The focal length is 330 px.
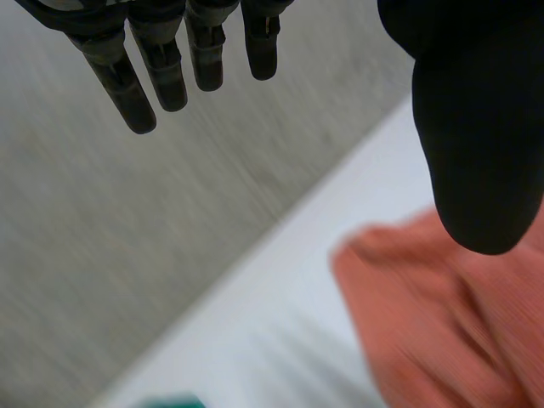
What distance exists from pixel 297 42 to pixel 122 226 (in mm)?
482

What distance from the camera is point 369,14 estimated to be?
2.399ft

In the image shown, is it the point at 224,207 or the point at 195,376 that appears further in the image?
the point at 224,207

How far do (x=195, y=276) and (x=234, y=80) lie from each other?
39.0 cm

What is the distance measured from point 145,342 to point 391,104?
0.750m

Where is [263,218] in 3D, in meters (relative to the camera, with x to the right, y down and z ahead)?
(-0.021, 0.026, 0.720)

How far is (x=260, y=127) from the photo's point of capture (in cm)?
67.5

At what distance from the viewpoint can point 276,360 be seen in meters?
0.408

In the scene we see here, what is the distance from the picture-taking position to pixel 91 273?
0.580m

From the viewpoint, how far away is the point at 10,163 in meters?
0.501

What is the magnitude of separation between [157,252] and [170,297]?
0.311 ft

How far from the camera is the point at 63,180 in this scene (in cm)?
53.9

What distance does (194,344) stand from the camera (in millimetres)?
511

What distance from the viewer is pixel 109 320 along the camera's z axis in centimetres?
60.1

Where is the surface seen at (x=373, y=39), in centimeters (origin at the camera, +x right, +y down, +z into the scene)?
(22.9, -38.1, 75.3)

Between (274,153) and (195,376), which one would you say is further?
(274,153)

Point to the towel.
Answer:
[459,332]

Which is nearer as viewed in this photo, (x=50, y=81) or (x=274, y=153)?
(x=50, y=81)
